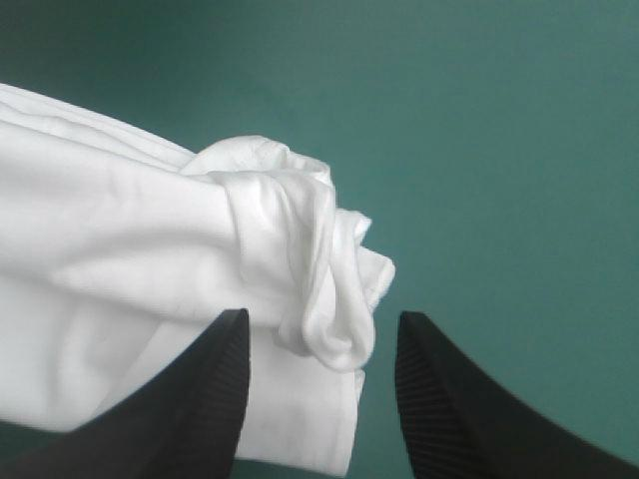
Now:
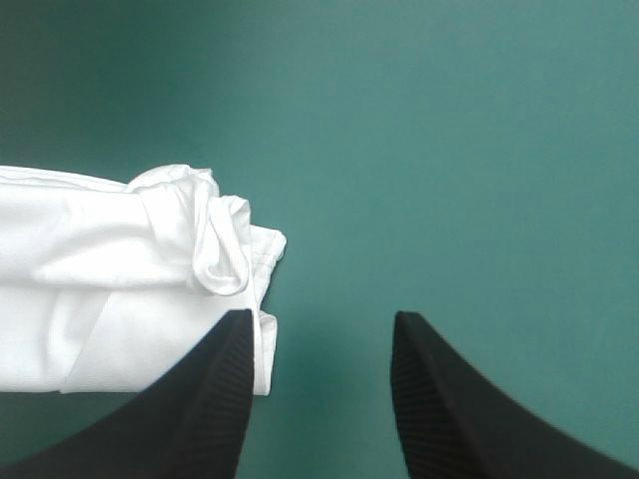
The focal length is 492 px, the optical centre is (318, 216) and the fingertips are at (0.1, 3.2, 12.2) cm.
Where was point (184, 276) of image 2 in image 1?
[275, 321]
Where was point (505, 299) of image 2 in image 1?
out of view
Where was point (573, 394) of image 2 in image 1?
out of view
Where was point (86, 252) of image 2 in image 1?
[134, 257]
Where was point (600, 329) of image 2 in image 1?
out of view
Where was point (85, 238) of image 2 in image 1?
[137, 237]
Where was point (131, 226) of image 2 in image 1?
[209, 232]
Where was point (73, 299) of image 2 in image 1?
[101, 316]
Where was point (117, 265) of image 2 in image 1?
[180, 286]
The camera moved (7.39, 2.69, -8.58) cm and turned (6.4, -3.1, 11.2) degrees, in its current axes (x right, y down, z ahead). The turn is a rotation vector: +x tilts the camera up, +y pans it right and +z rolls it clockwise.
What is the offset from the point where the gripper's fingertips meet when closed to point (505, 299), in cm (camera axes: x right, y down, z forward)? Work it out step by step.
Same point in image 1: out of view, so can't triangulate
Depth: about 31.8 cm
Right of the camera = (x - centre x) * depth / focal length = (505 - 318) * 31.8 / 492 = 12.1 cm
Down from the camera = (y - centre y) * depth / focal length = (299 - 216) * 31.8 / 492 = 5.4 cm
Offset = (right, down, depth) - fingertips = (12.1, 5.4, 31.8) - (0.1, 3.2, 12.2) = (12.0, 2.2, 19.6) cm
Would closing now pinch that exact spot? no
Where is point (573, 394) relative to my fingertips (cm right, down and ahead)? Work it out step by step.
Same point in image 1: out of view, so can't triangulate
Depth: about 30.2 cm
Right of the camera: about 15.5 cm
Down from the camera: about 10.8 cm
Offset = (right, down, depth) - fingertips = (15.5, 10.8, 30.2) - (0.1, 3.2, 12.2) = (15.4, 7.6, 18.0) cm
Would closing now pinch that exact spot? no
